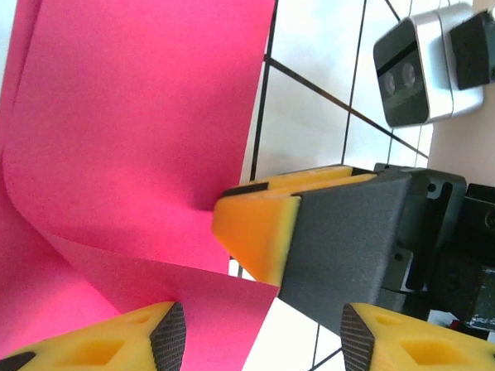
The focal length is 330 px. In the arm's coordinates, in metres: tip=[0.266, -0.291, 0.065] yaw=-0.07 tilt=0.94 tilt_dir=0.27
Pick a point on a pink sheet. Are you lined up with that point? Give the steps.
Pink sheet: at (128, 96)
Spot straight below the gripper: (241, 308)
Offset right in the picture ≈ -0.005 m
Offset up in the picture ≈ 0.065 m
Picture right, in the arm's axes = (cos(yaw), sin(yaw)) = (cos(-0.07), sin(-0.07)) = (0.998, -0.070)
Picture up, in the arm's axes = (-sin(yaw), cos(yaw)) = (0.070, 0.998)
Move = offset right × picture right + offset up × picture up = -0.005 × (0.998, -0.070) + 0.065 × (0.070, 0.998) = (0.000, 0.065) m
New position = tip + move = (0.266, -0.291) + (0.000, 0.065) = (0.266, -0.226) m
Length of the move = √(0.000² + 0.065²) = 0.065 m
Lined up (within 0.02 m)? 0.065 ≥ 0.02, so no
